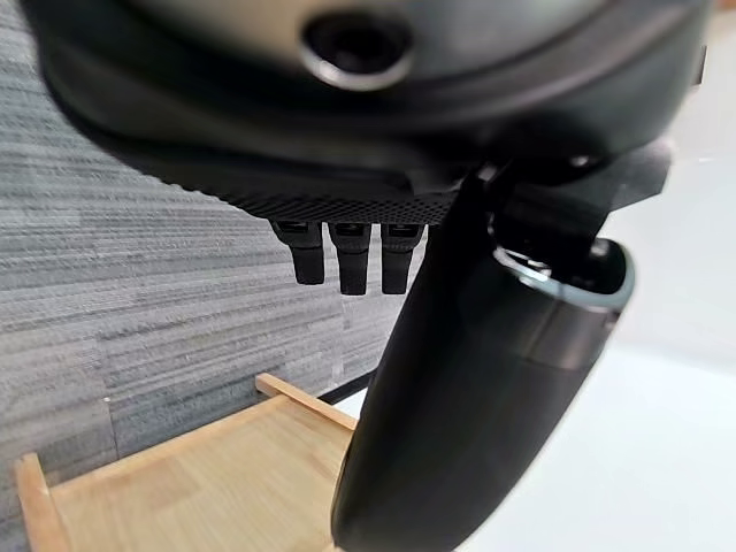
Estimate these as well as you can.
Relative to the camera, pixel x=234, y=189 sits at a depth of 7 cm.
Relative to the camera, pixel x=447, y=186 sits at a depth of 7 cm.
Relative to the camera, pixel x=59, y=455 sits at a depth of 49 cm.
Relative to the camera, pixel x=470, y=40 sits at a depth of 4 cm.
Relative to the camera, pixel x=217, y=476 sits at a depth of 44 cm.
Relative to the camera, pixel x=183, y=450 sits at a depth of 49 cm.
